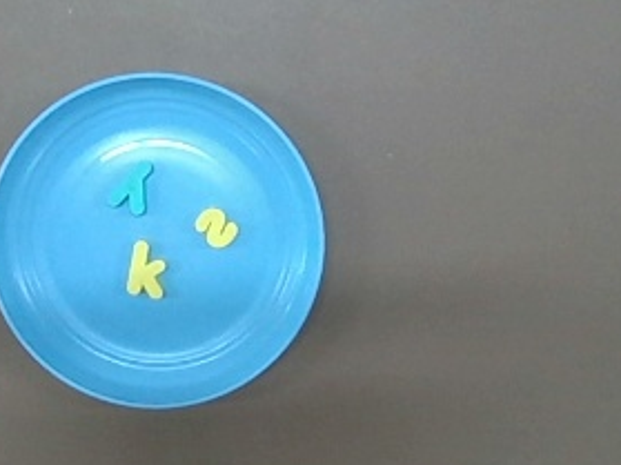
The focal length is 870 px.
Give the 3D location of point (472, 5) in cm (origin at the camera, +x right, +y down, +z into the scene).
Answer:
(9.5, -13.5, 52.1)

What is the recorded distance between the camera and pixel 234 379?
51.2cm

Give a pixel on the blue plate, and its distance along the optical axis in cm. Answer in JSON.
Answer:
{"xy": [65, 321], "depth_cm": 51.0}

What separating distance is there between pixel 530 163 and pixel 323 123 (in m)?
0.128

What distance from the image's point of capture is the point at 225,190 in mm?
514

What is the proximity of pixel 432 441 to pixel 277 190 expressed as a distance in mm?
188

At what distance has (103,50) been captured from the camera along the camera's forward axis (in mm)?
503

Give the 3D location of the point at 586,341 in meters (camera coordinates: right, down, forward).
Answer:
(0.169, 0.067, 0.553)

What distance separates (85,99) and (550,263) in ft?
0.976

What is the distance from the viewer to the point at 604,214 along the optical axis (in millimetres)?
544

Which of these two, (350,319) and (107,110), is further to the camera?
(350,319)

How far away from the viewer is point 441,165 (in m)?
0.531

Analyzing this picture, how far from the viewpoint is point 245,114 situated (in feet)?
1.619

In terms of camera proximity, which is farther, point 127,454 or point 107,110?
point 127,454

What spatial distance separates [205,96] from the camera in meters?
0.493

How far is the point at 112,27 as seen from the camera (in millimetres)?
502

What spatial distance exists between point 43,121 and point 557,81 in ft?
1.001
